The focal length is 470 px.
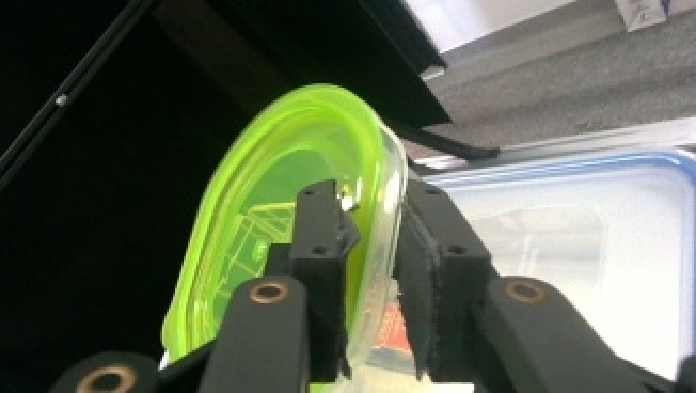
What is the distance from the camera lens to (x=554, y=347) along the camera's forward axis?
6.3 cm

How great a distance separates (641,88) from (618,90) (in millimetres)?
58

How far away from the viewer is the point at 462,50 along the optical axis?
184.9cm

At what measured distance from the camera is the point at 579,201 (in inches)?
6.33

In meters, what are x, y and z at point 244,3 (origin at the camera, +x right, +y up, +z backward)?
(-0.280, 0.521, -1.232)

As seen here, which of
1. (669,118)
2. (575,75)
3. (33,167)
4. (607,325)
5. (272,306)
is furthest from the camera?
(575,75)

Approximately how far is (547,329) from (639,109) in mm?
1413

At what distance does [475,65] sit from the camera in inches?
70.84

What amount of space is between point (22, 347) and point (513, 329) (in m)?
1.224

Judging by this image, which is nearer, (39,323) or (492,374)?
(492,374)

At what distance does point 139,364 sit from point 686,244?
0.141m

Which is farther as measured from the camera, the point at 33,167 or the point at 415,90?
the point at 415,90

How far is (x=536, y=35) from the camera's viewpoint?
1642mm

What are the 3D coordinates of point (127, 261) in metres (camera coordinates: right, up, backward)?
(-0.566, -0.167, -1.164)

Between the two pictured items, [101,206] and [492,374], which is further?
[101,206]

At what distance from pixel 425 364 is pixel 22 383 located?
1.216 meters

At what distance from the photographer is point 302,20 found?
127.4 cm

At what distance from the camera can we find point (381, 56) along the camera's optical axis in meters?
1.296

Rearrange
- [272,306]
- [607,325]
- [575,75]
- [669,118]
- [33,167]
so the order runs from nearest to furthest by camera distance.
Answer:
[272,306] → [607,325] → [33,167] → [669,118] → [575,75]

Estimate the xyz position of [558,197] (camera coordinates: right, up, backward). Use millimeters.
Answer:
(74, 0, -167)

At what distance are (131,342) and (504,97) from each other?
4.474ft

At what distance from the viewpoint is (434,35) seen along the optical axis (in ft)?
6.072

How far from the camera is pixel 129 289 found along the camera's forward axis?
1162mm
